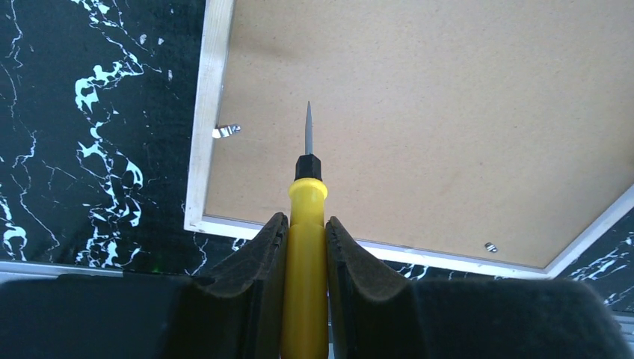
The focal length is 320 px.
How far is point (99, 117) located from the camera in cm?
25.5

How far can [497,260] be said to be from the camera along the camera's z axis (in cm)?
38.1

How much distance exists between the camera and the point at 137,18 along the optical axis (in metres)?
0.216

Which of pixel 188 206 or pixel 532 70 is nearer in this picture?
pixel 532 70

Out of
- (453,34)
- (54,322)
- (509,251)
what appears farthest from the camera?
(509,251)

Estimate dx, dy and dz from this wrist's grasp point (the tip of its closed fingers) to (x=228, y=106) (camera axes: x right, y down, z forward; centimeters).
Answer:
(-6.2, -7.7, 10.1)

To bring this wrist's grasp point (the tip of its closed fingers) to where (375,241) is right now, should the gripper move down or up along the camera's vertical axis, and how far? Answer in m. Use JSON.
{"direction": "down", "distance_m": 0.045}

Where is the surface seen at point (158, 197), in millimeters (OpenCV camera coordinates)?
(-144, 13, 305)

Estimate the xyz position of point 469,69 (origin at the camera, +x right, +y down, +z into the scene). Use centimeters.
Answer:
(12.0, -8.6, 24.4)

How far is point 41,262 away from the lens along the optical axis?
0.344m

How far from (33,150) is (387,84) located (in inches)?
11.65

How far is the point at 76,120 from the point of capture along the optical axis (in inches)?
10.03

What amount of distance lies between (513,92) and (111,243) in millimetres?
403

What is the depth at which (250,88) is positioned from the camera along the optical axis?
243mm

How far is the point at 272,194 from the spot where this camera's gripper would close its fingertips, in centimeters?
15.5

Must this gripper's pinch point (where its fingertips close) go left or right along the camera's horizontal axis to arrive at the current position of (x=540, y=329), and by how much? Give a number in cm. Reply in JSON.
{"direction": "right", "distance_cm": 2.5}

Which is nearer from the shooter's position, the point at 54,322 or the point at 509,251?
the point at 54,322

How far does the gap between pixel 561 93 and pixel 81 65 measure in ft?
1.217

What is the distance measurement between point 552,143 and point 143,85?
34.9cm

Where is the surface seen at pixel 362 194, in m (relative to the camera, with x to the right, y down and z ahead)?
(0.049, 0.011, 0.307)

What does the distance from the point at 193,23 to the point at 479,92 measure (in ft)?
0.723

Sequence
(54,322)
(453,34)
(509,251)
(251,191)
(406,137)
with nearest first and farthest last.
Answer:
(54,322) < (453,34) < (406,137) < (251,191) < (509,251)

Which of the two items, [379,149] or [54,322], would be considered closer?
[54,322]

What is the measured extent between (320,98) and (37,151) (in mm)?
241

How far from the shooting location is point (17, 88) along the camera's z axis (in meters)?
0.238

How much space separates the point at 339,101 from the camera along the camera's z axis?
0.826ft

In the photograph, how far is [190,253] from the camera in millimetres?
352
